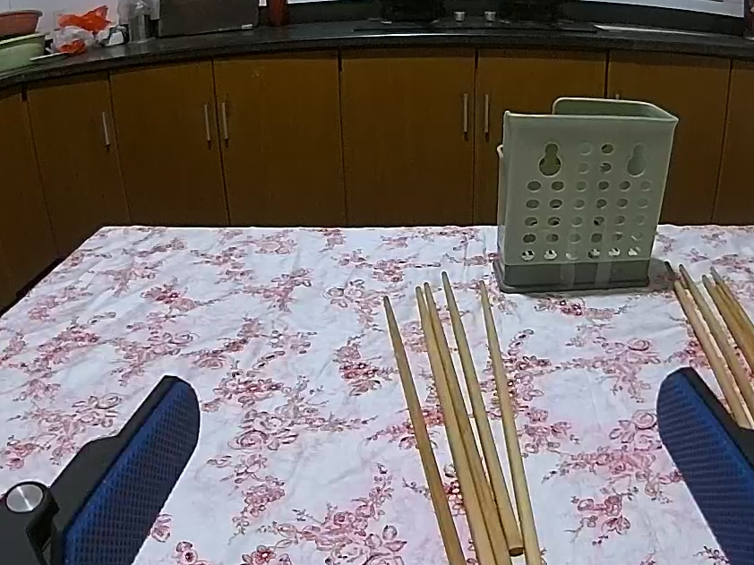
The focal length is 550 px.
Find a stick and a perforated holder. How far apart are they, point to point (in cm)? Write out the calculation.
Stick: pixel (498, 363), depth ≈ 33.7 cm
Perforated holder: pixel (582, 168), depth ≈ 39.1 cm
Difference across the image ≈ 14.4 cm
Depth difference = 39.1 − 33.7 = 5.4 cm
Straight-line distance = √(difference across the image² + depth difference²) = √(14.4² + 5.4²) = 15.4 cm
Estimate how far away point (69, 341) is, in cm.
34.3
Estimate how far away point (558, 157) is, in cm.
38.5
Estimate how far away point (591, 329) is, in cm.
37.4
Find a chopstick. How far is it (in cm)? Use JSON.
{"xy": [423, 294], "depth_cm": 42.2}
